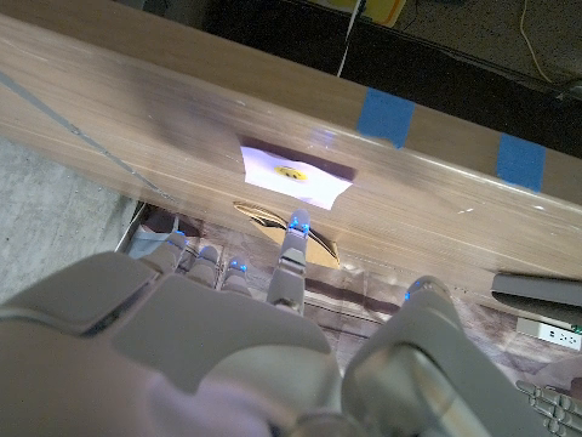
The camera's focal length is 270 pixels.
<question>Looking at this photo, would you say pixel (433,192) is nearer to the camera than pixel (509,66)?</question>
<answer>yes</answer>
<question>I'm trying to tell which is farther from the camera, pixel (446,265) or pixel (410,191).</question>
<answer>pixel (446,265)</answer>
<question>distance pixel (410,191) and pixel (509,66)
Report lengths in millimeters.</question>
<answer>1279 mm</answer>
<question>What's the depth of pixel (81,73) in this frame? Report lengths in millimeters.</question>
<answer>137 mm</answer>
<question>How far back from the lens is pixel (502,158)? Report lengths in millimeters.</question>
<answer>138 mm</answer>
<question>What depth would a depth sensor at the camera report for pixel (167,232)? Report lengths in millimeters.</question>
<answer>790 mm</answer>
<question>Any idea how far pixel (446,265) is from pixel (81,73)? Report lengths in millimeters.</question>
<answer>428 mm</answer>
